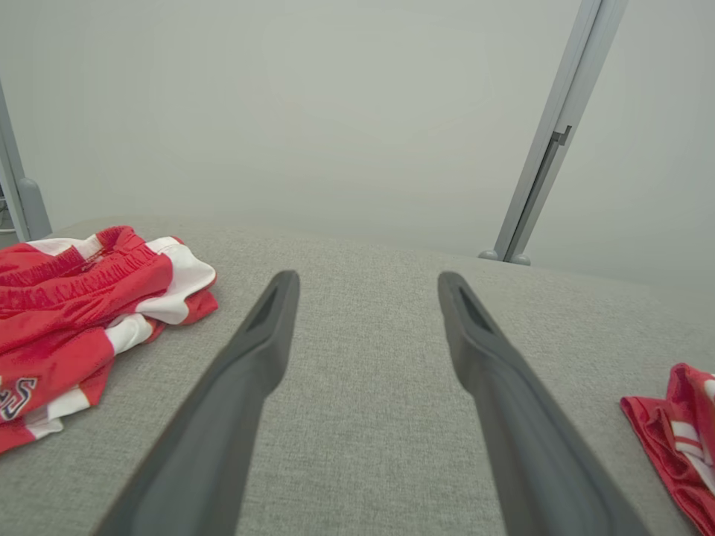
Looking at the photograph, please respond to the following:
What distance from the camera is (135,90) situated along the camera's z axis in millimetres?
655

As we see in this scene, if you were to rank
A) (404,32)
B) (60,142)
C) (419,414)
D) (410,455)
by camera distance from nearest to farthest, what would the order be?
(410,455) → (419,414) → (404,32) → (60,142)

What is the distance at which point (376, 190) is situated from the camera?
2.308 ft

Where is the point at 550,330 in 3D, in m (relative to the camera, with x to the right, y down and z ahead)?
(0.174, 0.057, 0.318)

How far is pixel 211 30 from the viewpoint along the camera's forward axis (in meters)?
0.592

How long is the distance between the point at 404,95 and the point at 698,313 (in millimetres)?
520

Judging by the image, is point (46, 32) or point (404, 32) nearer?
point (404, 32)

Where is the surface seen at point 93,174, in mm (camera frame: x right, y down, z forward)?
(-536, -191, 753)

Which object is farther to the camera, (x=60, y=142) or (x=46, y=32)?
(x=60, y=142)

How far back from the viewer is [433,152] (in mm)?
654

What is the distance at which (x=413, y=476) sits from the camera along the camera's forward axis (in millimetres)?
200

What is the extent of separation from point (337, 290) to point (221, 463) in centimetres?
27.7

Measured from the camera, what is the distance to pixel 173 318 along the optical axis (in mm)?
266

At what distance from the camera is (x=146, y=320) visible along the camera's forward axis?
10.36 inches

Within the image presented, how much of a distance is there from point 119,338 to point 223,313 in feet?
0.247

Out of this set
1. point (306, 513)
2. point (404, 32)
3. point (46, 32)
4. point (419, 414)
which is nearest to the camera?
point (306, 513)

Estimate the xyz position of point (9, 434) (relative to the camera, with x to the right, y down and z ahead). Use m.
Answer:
(-0.180, 0.086, 0.192)

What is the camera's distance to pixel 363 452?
8.22 inches

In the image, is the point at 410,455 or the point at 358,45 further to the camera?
the point at 358,45

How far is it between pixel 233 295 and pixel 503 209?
565 mm

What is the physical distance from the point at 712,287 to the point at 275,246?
0.929 meters

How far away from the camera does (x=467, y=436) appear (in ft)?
0.726

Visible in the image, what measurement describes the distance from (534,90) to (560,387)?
0.526 m
